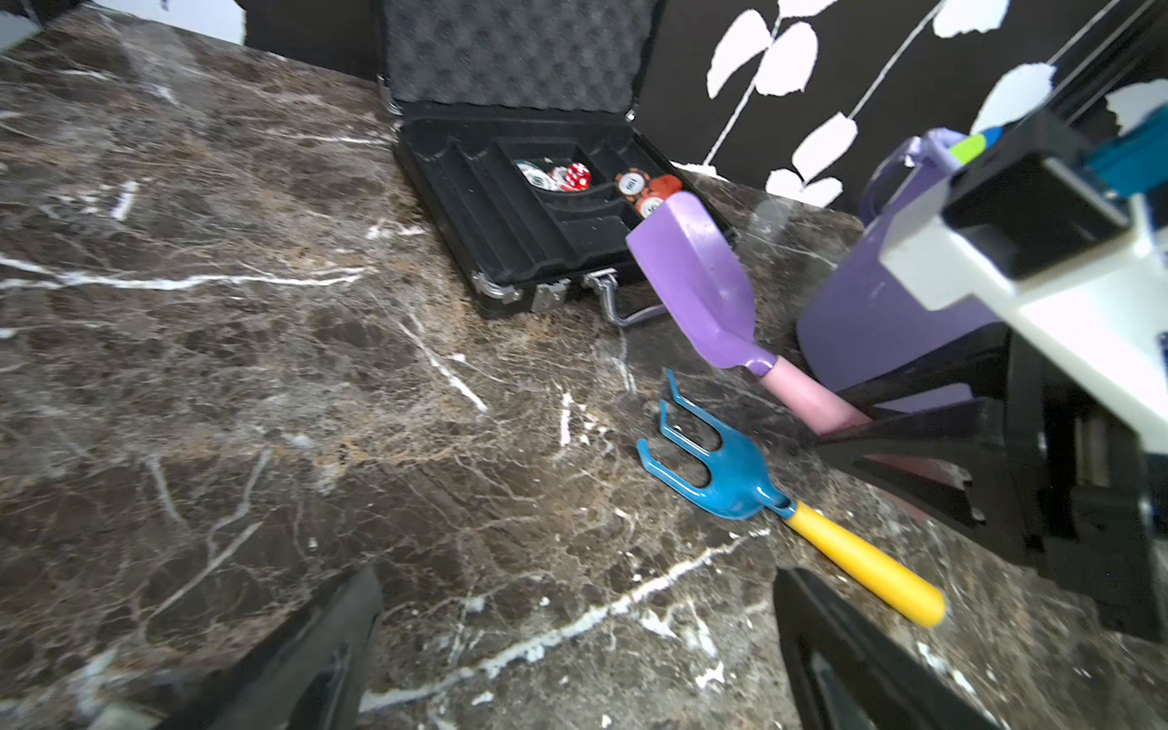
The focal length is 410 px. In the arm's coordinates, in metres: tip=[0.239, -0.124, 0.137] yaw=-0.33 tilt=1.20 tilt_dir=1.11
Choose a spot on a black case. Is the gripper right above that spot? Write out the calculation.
Black case: at (481, 208)
Spot straight below the gripper: (487, 657)
Error right in the picture ≈ -0.048 m
Error up in the picture ≈ 0.282 m
Picture right, in the arm's axes = (cos(yaw), sin(yaw)) = (cos(-0.33), sin(-0.33)) = (0.946, -0.324)
Picture up, in the arm's axes = (-sin(yaw), cos(yaw)) = (0.324, 0.946)
Move = error right × picture right + error up × picture up = -0.048 × (0.946, -0.324) + 0.282 × (0.324, 0.946) = (0.046, 0.282) m
New position = tip + move = (0.239, -0.124) + (0.046, 0.282) = (0.285, 0.158) m
Distance to move = √(0.046² + 0.282²) = 0.286 m
Lined up (within 0.02 m)? 0.286 ≥ 0.02, so no
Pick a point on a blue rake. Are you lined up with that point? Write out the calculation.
Blue rake: at (721, 471)
Spot straight below the gripper: (487, 657)
Error right in the picture ≈ 0.143 m
Error up in the picture ≈ 0.101 m
Picture right, in the arm's axes = (cos(yaw), sin(yaw)) = (cos(-0.33), sin(-0.33)) = (0.946, -0.324)
Picture up, in the arm's axes = (-sin(yaw), cos(yaw)) = (0.324, 0.946)
Move = error right × picture right + error up × picture up = 0.143 × (0.946, -0.324) + 0.101 × (0.324, 0.946) = (0.168, 0.049) m
New position = tip + move = (0.239, -0.124) + (0.168, 0.049) = (0.407, -0.075) m
Distance to move = √(0.168² + 0.049²) = 0.175 m
Lined up (within 0.02 m)? 0.175 ≥ 0.02, so no
